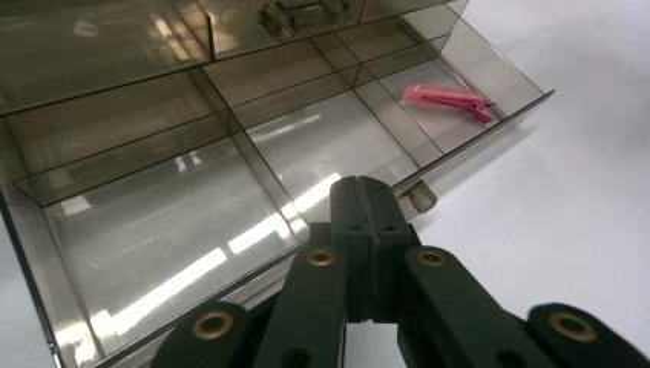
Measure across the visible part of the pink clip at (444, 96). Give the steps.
Real size ≈ 4.7 cm
Opposite edges: (406, 86), (486, 108)
Apparent size = √((486 - 406)² + (108 - 86)²) = 83 px
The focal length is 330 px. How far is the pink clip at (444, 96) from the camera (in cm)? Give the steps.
Distance from the camera = focal length · real size / apparent size = 330 · 4.7 / 83 = 18.7 cm
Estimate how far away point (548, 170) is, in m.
0.184
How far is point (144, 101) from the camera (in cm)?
14.8
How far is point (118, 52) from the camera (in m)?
0.102
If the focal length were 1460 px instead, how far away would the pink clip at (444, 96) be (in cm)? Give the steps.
Distance from the camera = focal length · real size / apparent size = 1460 · 4.7 / 83 = 82.7 cm
